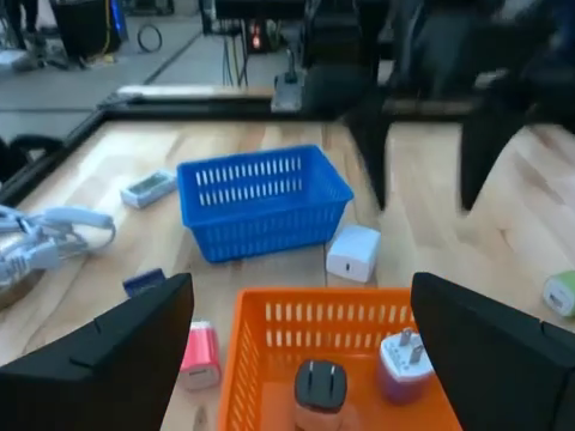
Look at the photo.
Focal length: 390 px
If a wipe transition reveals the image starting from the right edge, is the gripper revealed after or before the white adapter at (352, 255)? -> after
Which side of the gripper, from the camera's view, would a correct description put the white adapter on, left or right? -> right
